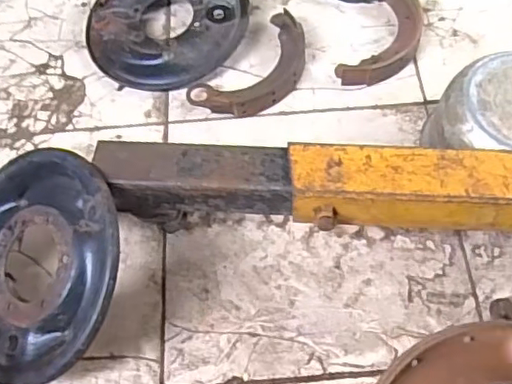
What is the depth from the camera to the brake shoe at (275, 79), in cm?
94.5
